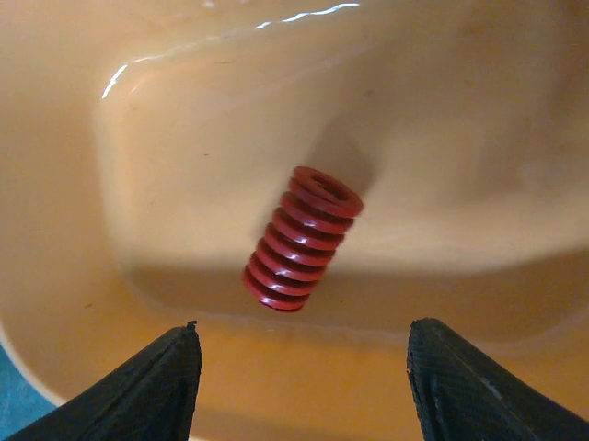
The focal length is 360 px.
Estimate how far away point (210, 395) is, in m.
0.143
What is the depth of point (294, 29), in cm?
14.1
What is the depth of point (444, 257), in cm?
13.9
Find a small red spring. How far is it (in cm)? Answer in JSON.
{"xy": [317, 210], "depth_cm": 12.6}
